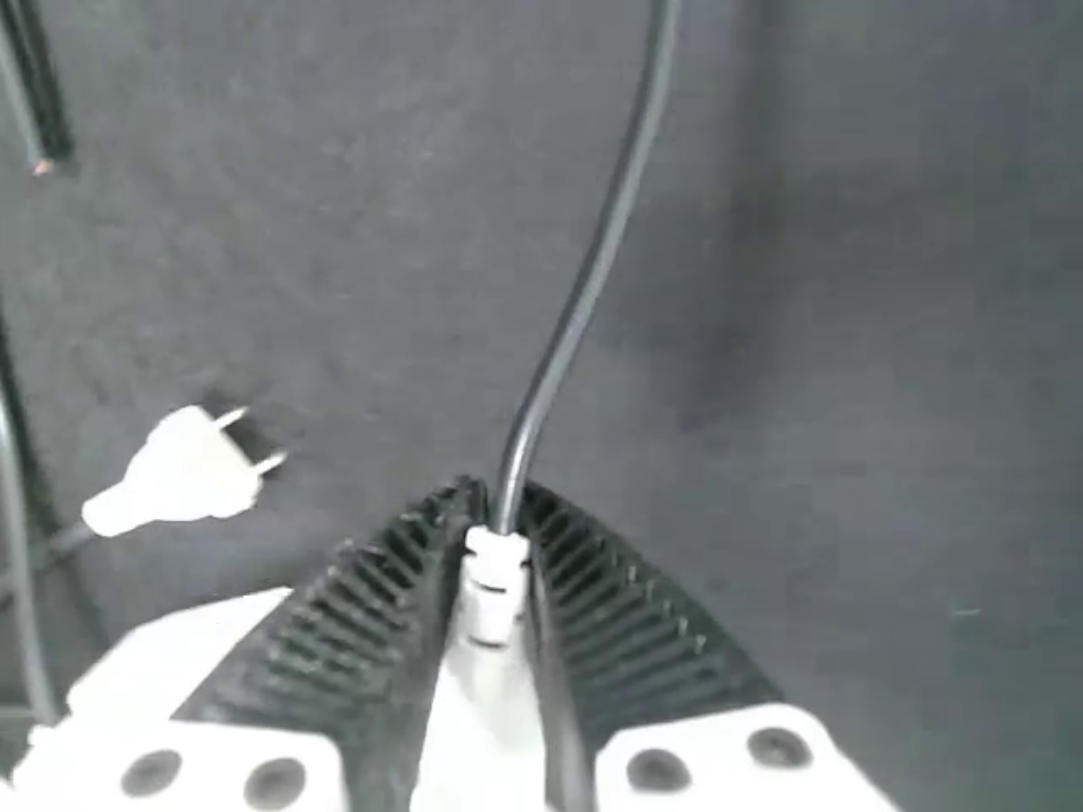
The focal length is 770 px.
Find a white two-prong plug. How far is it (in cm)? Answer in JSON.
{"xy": [190, 474], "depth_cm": 17.2}
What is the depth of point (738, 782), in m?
0.073
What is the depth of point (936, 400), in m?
0.161
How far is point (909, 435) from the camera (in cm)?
16.4
